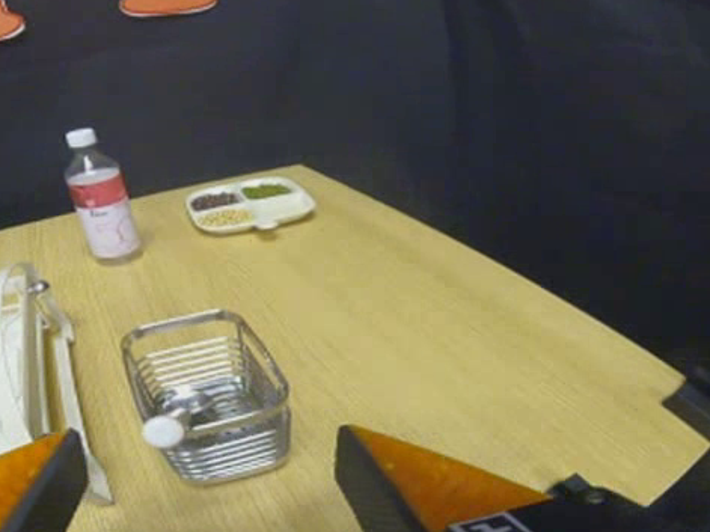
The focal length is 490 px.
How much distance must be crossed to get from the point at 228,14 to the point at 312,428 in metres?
0.669

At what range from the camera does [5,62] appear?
510 mm

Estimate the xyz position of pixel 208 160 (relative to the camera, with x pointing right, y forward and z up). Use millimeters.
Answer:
(-228, 753, 197)

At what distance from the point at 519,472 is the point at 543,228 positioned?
0.655 meters

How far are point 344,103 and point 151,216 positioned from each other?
40.9cm

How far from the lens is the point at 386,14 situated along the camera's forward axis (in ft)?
2.518

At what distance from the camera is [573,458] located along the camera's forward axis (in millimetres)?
296

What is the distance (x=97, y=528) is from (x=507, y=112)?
879mm

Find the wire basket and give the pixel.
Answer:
(208,395)

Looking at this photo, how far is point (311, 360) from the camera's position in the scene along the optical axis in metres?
0.391

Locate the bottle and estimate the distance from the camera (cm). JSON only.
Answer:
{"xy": [103, 196], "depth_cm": 45.2}

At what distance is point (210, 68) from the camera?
67.8 cm

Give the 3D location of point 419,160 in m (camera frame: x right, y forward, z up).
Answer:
(0.137, 0.957, 0.233)

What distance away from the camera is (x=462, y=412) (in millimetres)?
341

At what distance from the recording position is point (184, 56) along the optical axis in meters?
0.648

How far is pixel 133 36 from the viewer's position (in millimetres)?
593

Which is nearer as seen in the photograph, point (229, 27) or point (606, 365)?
point (606, 365)

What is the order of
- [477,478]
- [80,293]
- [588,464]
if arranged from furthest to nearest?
[80,293]
[588,464]
[477,478]
